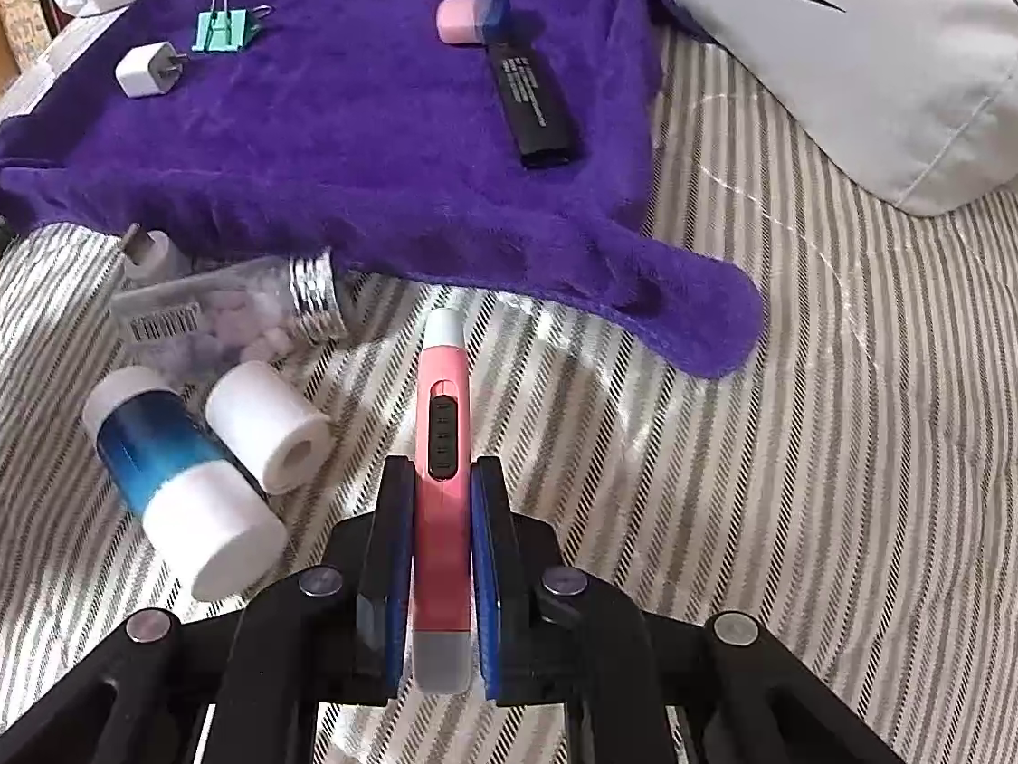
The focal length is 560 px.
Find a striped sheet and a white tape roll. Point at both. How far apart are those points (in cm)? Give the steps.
Striped sheet: at (837, 441), depth ≈ 14.8 cm
White tape roll: at (268, 426), depth ≈ 15.0 cm
Offset across the image ≈ 18.0 cm
Depth offset = 15.0 - 14.8 = 0.2 cm
Distance = sqrt(offset across the image^2 + depth offset^2) = sqrt(18.0^2 + 0.2^2) = 18.0 cm
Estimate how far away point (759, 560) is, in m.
0.136
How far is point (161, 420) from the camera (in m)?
0.154
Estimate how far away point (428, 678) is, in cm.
9.8
